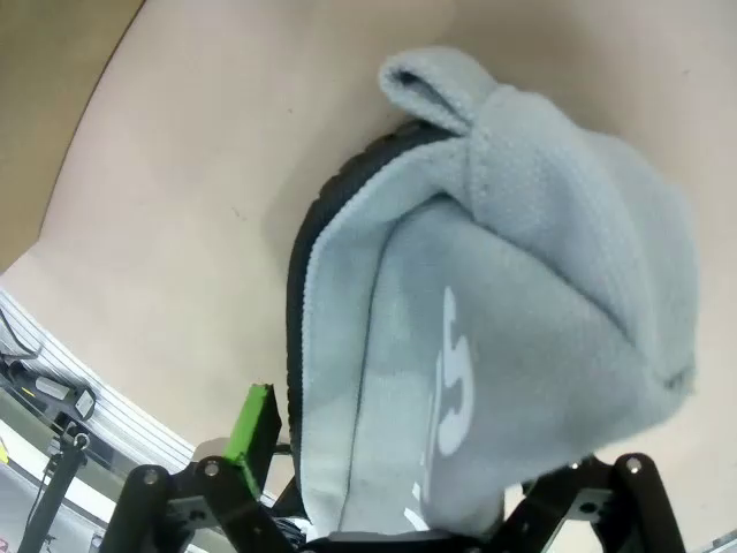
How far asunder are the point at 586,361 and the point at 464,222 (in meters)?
0.04

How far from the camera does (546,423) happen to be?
73 mm

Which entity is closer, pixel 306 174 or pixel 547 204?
pixel 547 204

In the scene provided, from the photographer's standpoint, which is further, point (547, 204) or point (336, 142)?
point (336, 142)

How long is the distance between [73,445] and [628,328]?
0.54 m

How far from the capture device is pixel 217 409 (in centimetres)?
19.6

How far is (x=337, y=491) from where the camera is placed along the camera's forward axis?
148 millimetres

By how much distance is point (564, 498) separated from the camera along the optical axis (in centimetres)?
8.7

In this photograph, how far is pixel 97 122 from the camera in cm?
11.0

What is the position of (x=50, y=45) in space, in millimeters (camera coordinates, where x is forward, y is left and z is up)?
(64, 75, 56)

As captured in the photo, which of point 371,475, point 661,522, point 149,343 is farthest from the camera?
point 149,343

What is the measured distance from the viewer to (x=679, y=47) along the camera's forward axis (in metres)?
0.07

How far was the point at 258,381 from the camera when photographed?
176 mm

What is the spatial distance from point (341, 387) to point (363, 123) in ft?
0.24

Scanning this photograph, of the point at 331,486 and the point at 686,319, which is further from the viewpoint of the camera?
the point at 331,486

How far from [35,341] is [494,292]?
59.9cm

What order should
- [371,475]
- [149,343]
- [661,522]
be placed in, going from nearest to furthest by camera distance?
[661,522] < [371,475] < [149,343]

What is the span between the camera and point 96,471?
547 millimetres

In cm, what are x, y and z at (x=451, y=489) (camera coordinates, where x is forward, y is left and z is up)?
(8.6, -1.9, -4.7)

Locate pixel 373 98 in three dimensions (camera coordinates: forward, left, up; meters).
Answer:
(0.100, -0.001, 0.048)

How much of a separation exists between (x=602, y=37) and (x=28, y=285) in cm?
26.1

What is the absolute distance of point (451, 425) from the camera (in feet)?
0.28

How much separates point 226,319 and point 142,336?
53mm
